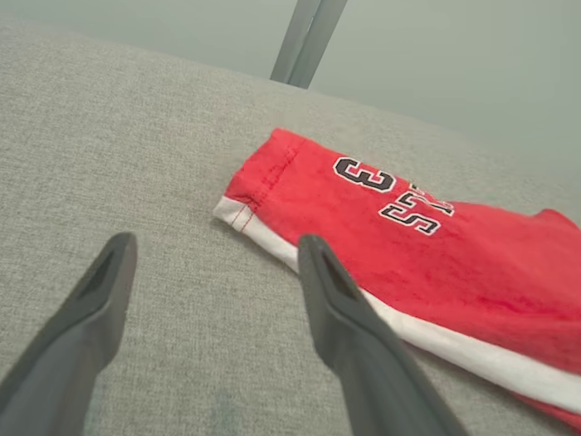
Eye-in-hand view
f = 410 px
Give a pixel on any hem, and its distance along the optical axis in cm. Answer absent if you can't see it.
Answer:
[253, 197], 20.5 centimeters
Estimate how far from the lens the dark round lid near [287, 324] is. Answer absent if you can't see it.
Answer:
absent
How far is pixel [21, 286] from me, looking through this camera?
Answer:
The estimated depth of pixel [21, 286] from the camera is 14.1 centimeters.
